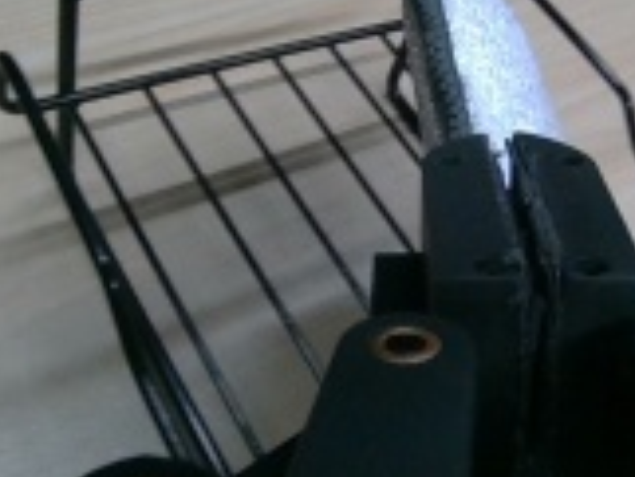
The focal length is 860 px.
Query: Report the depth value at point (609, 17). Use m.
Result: 0.330
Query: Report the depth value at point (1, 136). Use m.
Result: 0.230
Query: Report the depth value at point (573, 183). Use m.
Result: 0.094
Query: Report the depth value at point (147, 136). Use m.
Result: 0.241
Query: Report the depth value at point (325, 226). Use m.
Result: 0.237
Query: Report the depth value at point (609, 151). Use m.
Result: 0.283
